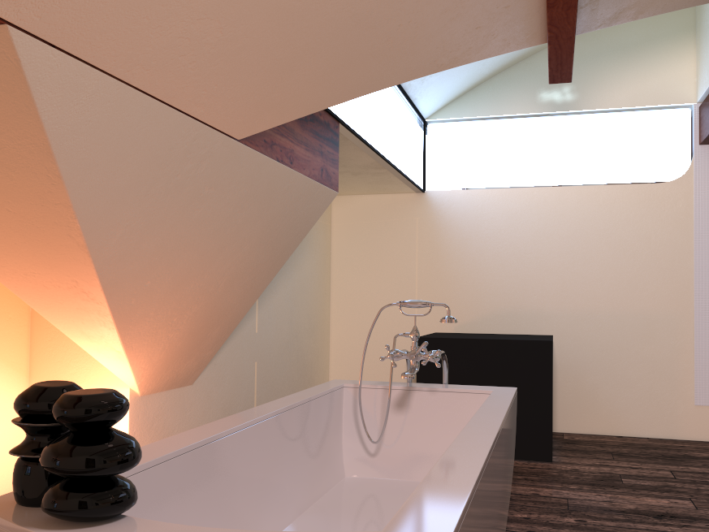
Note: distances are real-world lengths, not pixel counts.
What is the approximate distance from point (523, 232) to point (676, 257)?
3.72 ft

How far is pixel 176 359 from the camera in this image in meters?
3.36

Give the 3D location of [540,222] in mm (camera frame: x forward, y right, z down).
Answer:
(5719, 1466, -345)

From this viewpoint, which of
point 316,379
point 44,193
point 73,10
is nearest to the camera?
point 73,10

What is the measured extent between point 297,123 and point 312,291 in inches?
108

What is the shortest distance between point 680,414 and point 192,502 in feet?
15.2

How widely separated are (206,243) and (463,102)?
12.2 feet

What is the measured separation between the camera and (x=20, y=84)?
158 centimetres

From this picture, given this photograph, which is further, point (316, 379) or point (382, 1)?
point (316, 379)

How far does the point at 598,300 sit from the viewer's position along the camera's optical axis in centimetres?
557

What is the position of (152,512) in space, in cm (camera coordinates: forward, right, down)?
(157, -45, 55)

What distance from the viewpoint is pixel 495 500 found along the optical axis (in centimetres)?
196

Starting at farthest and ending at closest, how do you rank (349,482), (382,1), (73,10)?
(349,482) → (382,1) → (73,10)

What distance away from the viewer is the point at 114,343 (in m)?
2.79

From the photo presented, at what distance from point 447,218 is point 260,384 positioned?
2.19 metres

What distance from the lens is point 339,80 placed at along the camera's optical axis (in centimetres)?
244

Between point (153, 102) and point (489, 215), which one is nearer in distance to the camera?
point (153, 102)

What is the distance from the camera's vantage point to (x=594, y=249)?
220 inches

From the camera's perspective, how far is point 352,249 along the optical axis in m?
6.11

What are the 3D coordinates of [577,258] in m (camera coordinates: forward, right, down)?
(5.63, 1.73, -0.06)

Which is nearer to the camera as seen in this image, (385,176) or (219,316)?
(219,316)

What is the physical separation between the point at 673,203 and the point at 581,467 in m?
2.24

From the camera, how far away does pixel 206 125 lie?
2.26 m
